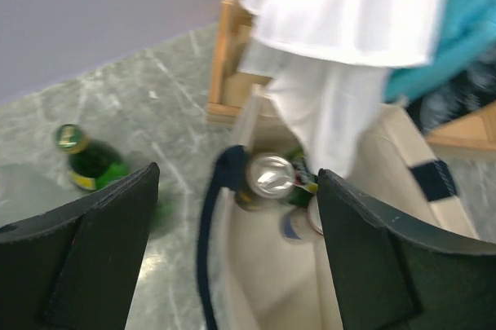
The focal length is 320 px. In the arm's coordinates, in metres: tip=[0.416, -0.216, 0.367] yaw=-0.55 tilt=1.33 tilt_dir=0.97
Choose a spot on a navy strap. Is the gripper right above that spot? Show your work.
Navy strap: pixel (230, 165)
Spot straight below the gripper: (216, 219)
Gap right in the image ≈ 0.007 m
Gap up in the image ≈ 0.040 m
Image right, in the arm's axes = (cos(yaw), sin(yaw)) = (cos(-0.55), sin(-0.55)) = (0.853, -0.523)
Image up, in the arm's axes = (-sin(yaw), cos(yaw)) = (0.523, 0.853)
Move = gap right · image right + gap up · image up = 0.007 · (0.853, -0.523) + 0.040 · (0.523, 0.853) = (0.027, 0.030) m
Goal = tip + move = (0.416, -0.216) + (0.027, 0.030) = (0.443, -0.186) m
Distance to move = √(0.027² + 0.030²) = 0.040 m
Lined up (within 0.02 m)? 0.040 ≥ 0.02, so no
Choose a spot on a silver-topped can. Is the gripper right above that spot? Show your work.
Silver-topped can: pixel (270, 174)
Spot straight below the gripper: (216, 219)
Gap right in the image ≈ 0.065 m
Gap up in the image ≈ 0.069 m
Image right, in the arm's axes = (cos(yaw), sin(yaw)) = (cos(-0.55), sin(-0.55)) = (0.853, -0.523)
Image up, in the arm's axes = (-sin(yaw), cos(yaw)) = (0.523, 0.853)
Move = gap right · image right + gap up · image up = 0.065 · (0.853, -0.523) + 0.069 · (0.523, 0.853) = (0.092, 0.025) m
Goal = tip + move = (0.416, -0.216) + (0.092, 0.025) = (0.508, -0.191) m
Distance to move = √(0.092² + 0.025²) = 0.095 m
Lined up (within 0.02 m)? 0.095 ≥ 0.02, so no
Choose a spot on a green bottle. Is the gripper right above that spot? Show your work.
Green bottle: pixel (96, 165)
Spot straight below the gripper: (216, 219)
Gap right in the image ≈ -0.129 m
Gap up in the image ≈ 0.073 m
Image right, in the arm's axes = (cos(yaw), sin(yaw)) = (cos(-0.55), sin(-0.55)) = (0.853, -0.523)
Image up, in the arm's axes = (-sin(yaw), cos(yaw)) = (0.523, 0.853)
Move = gap right · image right + gap up · image up = -0.129 · (0.853, -0.523) + 0.073 · (0.523, 0.853) = (-0.072, 0.130) m
Goal = tip + move = (0.416, -0.216) + (-0.072, 0.130) = (0.344, -0.086) m
Distance to move = √((-0.072)² + 0.130²) = 0.149 m
Lined up (within 0.02 m)? 0.149 ≥ 0.02, so no
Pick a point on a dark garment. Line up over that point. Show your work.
Dark garment: pixel (484, 81)
Spot straight below the gripper: (216, 219)
Gap right in the image ≈ 0.176 m
Gap up in the image ≈ 0.084 m
Image right, in the arm's axes = (cos(yaw), sin(yaw)) = (cos(-0.55), sin(-0.55)) = (0.853, -0.523)
Image up, in the arm's axes = (-sin(yaw), cos(yaw)) = (0.523, 0.853)
Move = gap right · image right + gap up · image up = 0.176 · (0.853, -0.523) + 0.084 · (0.523, 0.853) = (0.194, -0.020) m
Goal = tip + move = (0.416, -0.216) + (0.194, -0.020) = (0.610, -0.236) m
Distance to move = √(0.194² + (-0.020)²) = 0.195 m
Lined up before the move (within 0.02 m)? 0.195 ≥ 0.02, so no
